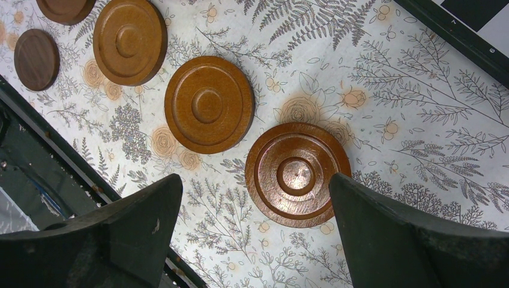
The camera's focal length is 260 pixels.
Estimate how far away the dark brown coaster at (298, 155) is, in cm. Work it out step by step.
Real size ≈ 11.0 cm
Edge pixels: (274, 221), (316, 126)
Size in pixels = √((316 - 274)² + (221 - 126)²) = 104 px
Distance from the camera = focal length · real size / size in pixels = 260 · 11.0 / 104 = 27.5 cm
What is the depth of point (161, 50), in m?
0.31
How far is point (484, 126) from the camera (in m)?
0.22
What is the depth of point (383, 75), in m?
0.24
